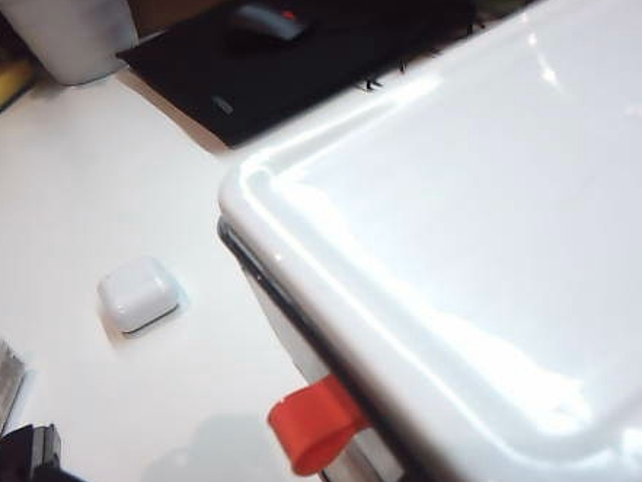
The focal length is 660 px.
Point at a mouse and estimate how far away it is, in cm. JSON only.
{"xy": [258, 25], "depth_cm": 67.1}
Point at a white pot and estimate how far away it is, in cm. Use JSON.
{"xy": [67, 10], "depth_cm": 78.5}
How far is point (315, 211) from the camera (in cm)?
14.8
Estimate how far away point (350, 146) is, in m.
0.167
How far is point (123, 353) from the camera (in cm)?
39.1
